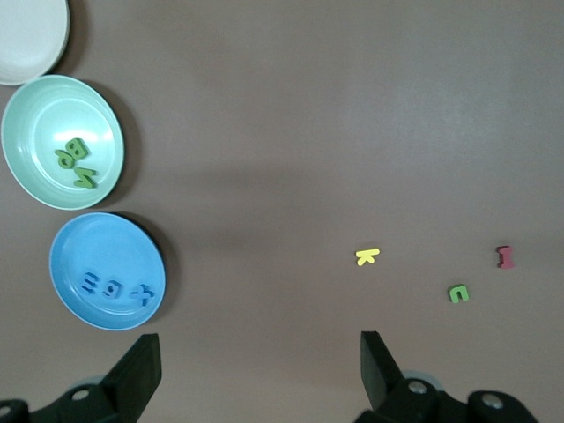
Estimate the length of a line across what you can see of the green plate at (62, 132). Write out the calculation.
Real span ≈ 19.6 cm
Edges: (31, 81), (93, 204)
Span in pixels = √((93 - 31)² + (204 - 81)²) = 138 px
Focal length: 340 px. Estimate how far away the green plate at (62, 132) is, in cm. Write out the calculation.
Distance from the camera = focal length · real span / span in pixels = 340 · 19.6 / 138 = 48.3 cm
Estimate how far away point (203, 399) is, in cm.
59.4
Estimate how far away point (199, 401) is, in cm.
59.5
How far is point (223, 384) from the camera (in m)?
0.582
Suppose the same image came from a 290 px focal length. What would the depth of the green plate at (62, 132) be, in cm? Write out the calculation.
Distance from the camera = focal length · real span / span in pixels = 290 · 19.6 / 138 = 41.2 cm
